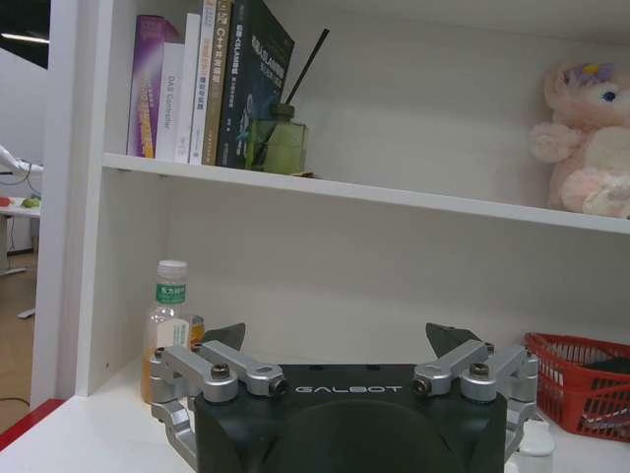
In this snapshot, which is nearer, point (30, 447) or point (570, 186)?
point (30, 447)

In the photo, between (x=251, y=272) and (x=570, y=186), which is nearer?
(x=570, y=186)

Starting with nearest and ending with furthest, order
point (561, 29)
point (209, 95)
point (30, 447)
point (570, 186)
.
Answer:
point (30, 447)
point (209, 95)
point (570, 186)
point (561, 29)

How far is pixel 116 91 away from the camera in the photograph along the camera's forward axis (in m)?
0.525

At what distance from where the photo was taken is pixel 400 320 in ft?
2.540

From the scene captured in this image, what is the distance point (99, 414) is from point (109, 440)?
0.064 metres

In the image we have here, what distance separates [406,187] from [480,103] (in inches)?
8.20

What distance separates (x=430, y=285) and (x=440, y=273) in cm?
3.0

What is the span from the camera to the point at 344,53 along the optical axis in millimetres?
722

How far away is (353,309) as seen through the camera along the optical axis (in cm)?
77.4

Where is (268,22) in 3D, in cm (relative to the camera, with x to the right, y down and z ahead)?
(-7.6, -34.4, 60.4)

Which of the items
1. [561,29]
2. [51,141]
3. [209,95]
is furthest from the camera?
[51,141]

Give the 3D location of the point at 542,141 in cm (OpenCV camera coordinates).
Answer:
(37.1, -16.5, 63.3)

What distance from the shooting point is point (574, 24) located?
0.654 metres

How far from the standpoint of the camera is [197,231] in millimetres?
766

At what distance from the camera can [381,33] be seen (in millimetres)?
716

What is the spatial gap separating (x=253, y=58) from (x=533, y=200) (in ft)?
1.875

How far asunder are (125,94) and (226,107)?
0.145 metres

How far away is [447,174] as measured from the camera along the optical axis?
2.435 feet

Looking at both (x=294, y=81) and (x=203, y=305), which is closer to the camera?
(x=294, y=81)

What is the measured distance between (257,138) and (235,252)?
0.812 ft

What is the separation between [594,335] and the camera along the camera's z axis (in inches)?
30.22

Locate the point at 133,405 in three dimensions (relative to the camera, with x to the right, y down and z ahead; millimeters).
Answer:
(-260, 232, 546)
